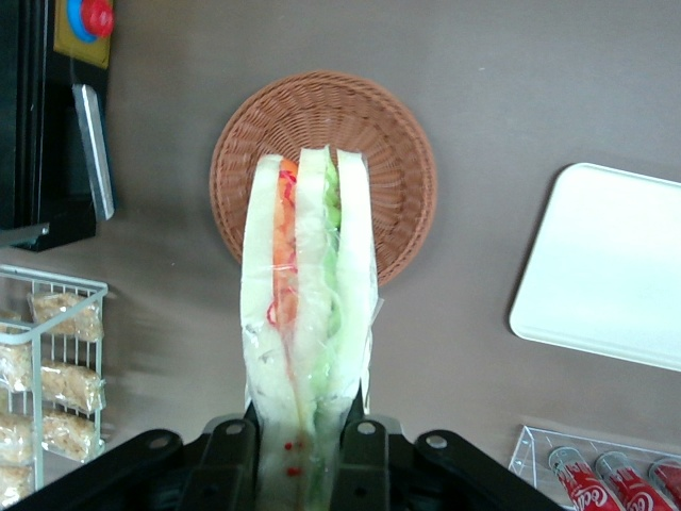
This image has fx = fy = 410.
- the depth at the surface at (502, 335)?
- Approximately 63 centimeters
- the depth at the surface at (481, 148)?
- Approximately 56 centimeters
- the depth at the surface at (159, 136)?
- Approximately 58 centimeters
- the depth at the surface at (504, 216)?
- Approximately 58 centimeters
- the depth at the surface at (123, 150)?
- Approximately 59 centimeters
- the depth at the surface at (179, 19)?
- Approximately 53 centimeters
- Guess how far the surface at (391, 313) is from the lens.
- Approximately 63 centimeters
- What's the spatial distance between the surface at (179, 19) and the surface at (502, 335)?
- Approximately 64 centimeters
